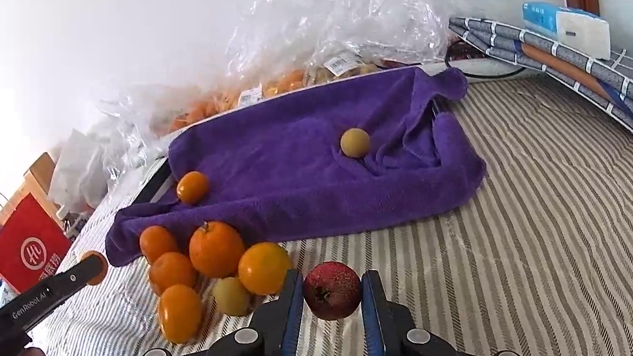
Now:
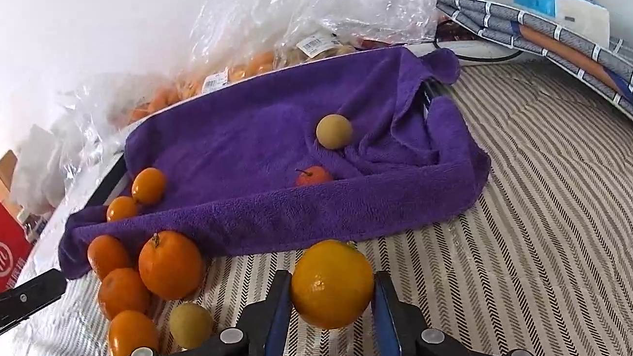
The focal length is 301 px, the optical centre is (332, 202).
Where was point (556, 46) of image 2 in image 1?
[554, 61]
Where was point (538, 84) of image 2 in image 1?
[540, 97]
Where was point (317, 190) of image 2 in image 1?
[340, 189]
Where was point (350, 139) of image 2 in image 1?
[368, 149]
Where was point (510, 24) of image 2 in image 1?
[513, 42]
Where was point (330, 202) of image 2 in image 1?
[349, 198]
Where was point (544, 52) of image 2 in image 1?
[544, 68]
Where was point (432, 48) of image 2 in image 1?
[444, 67]
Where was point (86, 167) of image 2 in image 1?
[129, 169]
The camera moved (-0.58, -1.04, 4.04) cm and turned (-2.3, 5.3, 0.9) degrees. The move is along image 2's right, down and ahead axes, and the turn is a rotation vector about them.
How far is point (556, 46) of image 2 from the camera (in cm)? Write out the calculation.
Same point in image 1: (554, 61)
Lens distortion: too large to triangulate
Estimated depth: about 19.5 cm
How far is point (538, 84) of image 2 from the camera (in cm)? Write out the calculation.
Same point in image 1: (540, 97)
Lens distortion: too large to triangulate
Estimated depth: about 24.4 cm
